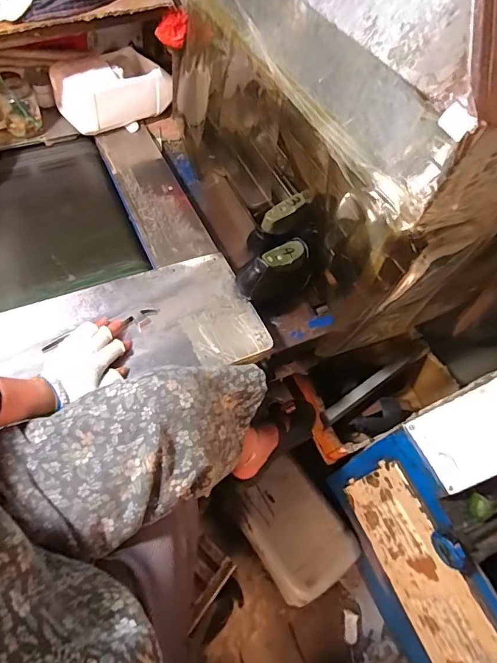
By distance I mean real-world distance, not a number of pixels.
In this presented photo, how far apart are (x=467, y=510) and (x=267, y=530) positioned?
0.52 meters

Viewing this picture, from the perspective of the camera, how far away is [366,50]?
0.48m

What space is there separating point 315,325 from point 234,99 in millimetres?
632

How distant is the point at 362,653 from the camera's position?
1.26m

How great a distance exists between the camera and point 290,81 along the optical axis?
2.061ft

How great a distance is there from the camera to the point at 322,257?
2.746 feet

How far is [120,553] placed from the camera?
0.53 m

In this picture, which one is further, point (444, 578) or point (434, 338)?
point (434, 338)

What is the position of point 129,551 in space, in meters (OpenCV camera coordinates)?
(-0.146, 0.255, 0.540)

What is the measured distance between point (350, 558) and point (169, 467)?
80.9 cm

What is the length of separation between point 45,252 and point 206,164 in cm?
45.9

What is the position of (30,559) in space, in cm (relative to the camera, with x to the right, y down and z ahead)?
(-17.8, 18.0, 35.7)

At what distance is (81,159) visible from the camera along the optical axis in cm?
95.5

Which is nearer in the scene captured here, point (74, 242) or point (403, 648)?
point (74, 242)

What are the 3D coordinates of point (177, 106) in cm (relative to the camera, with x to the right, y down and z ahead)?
(-18.6, -58.0, 102.8)

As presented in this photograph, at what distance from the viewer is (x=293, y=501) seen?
4.018 feet

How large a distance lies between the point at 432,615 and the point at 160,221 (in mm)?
957

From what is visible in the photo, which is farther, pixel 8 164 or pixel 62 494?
pixel 8 164

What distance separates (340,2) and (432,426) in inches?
27.15

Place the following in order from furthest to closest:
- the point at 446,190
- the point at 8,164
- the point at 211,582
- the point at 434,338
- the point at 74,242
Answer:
the point at 434,338
the point at 211,582
the point at 8,164
the point at 74,242
the point at 446,190

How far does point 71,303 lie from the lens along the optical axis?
0.72 meters

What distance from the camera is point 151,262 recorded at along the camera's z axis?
2.654ft

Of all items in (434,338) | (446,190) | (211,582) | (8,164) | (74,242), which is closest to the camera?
(446,190)
